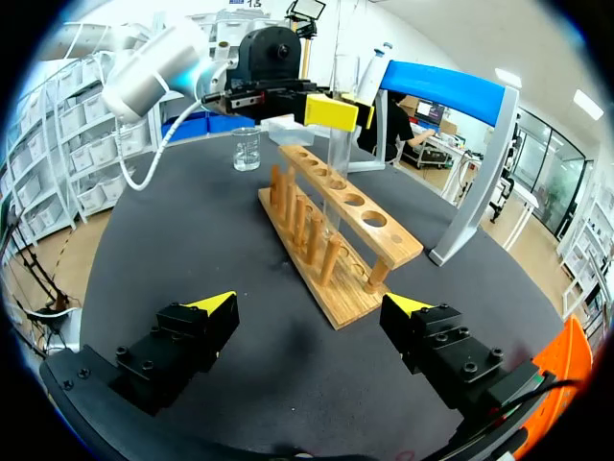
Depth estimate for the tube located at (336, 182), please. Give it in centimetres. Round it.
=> Estimated at 20 centimetres.
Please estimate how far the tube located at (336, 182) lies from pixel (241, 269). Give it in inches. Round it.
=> Looks like 5 inches.
